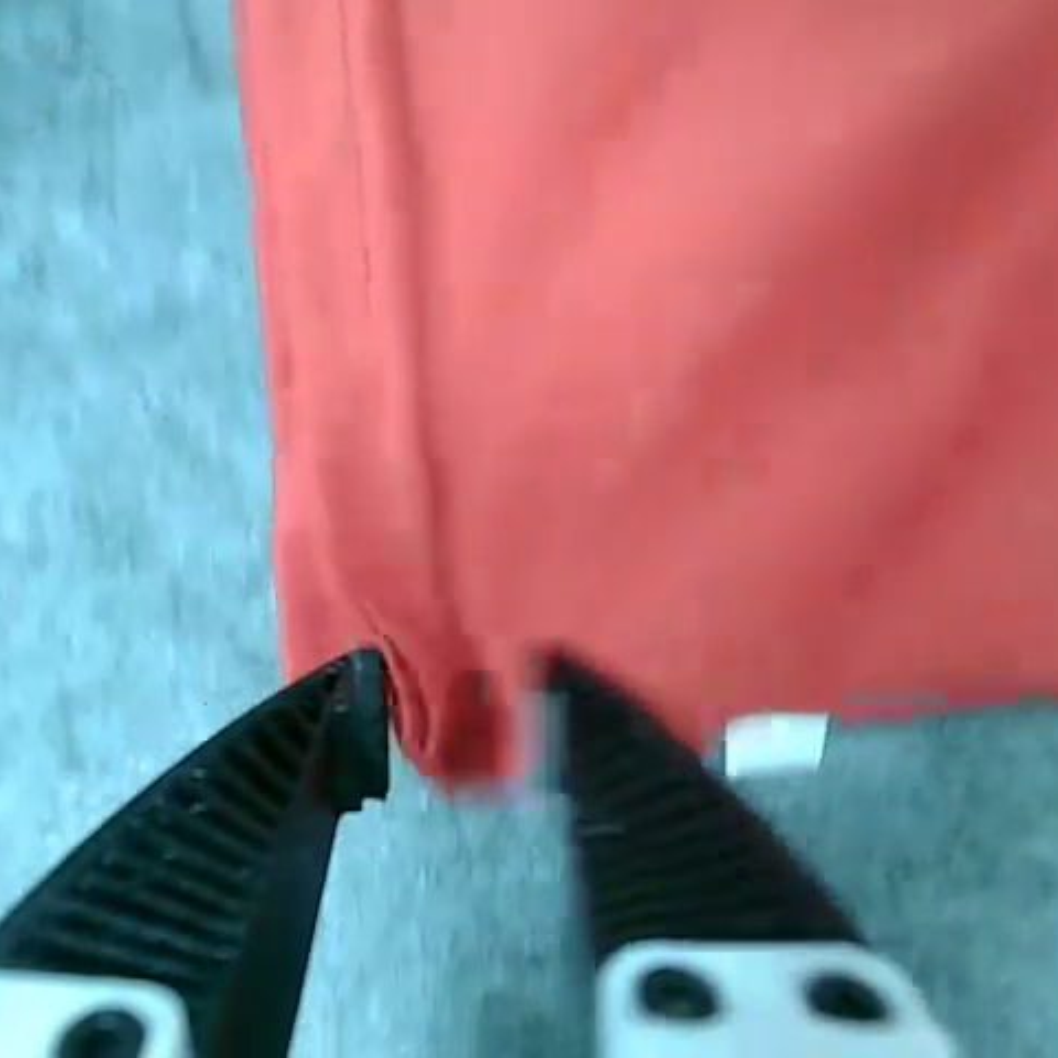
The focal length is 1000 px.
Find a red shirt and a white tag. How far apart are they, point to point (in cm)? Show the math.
Red shirt: pixel (631, 331), depth ≈ 15.2 cm
White tag: pixel (774, 746), depth ≈ 15.7 cm
Gap across the image ≈ 6.8 cm
Depth gap = 15.7 − 15.2 = 0.5 cm
Distance = √(gap across the image² + depth gap²) = √(6.8² + 0.5²) = 6.8 cm
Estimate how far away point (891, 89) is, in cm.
14.5
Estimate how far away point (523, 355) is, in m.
0.15
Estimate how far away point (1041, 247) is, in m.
0.15
